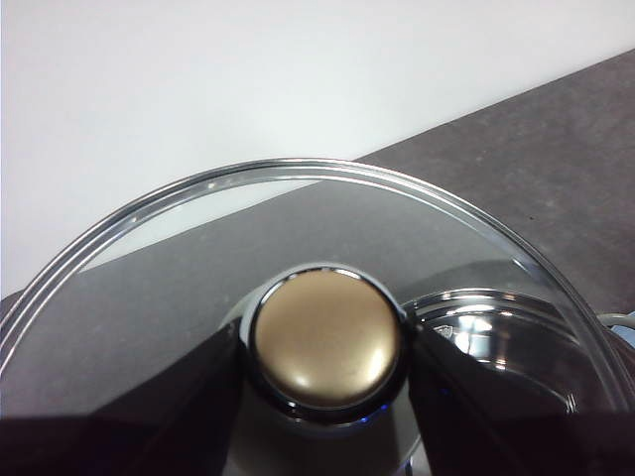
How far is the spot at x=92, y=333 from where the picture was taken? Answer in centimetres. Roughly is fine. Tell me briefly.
About 62 centimeters.
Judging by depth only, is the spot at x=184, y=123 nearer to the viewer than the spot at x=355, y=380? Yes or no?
No
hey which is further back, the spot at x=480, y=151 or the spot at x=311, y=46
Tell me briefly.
Probably the spot at x=480, y=151.
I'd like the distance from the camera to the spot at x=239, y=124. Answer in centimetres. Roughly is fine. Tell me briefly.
That's 71 centimeters.
